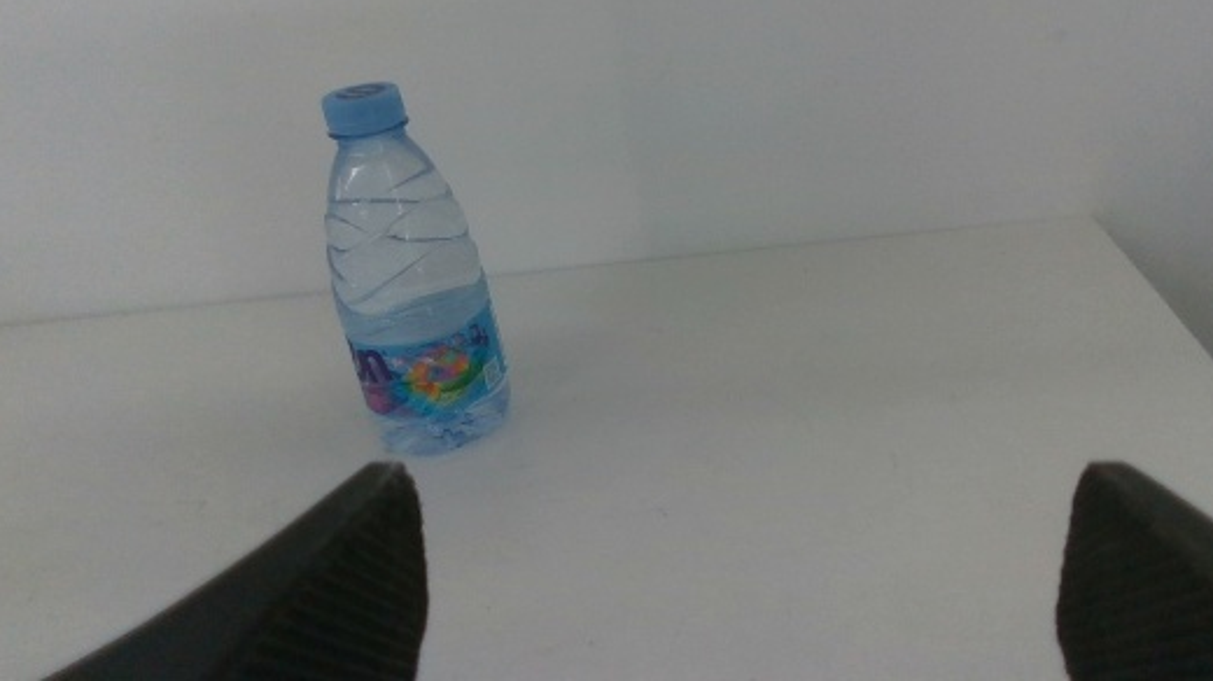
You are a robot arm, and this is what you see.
Input: Not the length, the width: how wide is the bottle @ (411, 288)? Measure in cm.
Output: 6.3 cm
